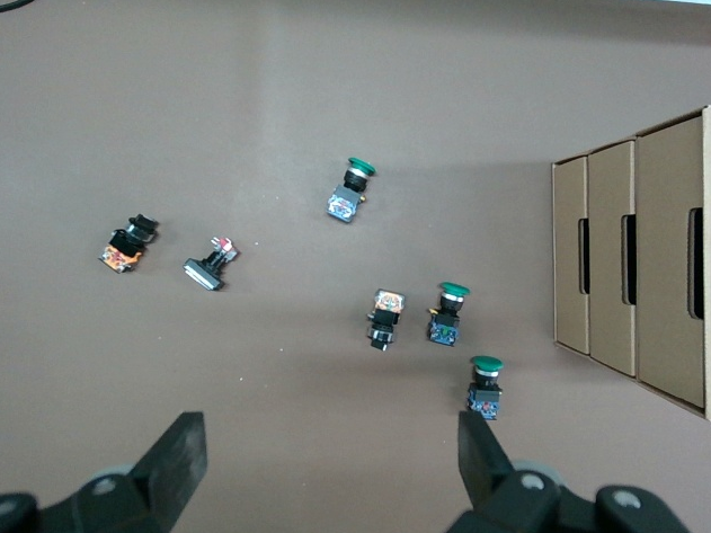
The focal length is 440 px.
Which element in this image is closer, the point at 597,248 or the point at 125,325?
the point at 597,248

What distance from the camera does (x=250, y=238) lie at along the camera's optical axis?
575 mm

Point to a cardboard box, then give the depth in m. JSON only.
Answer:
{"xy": [638, 277], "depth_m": 0.411}

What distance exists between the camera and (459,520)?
0.281 ft

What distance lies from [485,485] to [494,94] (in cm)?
55.6

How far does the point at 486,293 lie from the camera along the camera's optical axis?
0.585 m

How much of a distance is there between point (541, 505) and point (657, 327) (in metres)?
0.372

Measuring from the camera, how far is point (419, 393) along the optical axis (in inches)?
23.27

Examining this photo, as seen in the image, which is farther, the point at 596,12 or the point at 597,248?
the point at 596,12

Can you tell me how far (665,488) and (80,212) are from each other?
34.86 inches

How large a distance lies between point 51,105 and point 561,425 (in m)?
0.804

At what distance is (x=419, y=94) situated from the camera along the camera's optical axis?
569mm

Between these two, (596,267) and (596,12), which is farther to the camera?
(596,12)

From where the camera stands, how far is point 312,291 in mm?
581

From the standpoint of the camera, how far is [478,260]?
582 mm

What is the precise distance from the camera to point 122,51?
560 mm

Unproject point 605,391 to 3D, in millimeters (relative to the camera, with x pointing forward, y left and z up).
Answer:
(596, -347, -174)

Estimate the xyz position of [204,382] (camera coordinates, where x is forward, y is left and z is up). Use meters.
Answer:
(0.585, 0.203, -0.156)
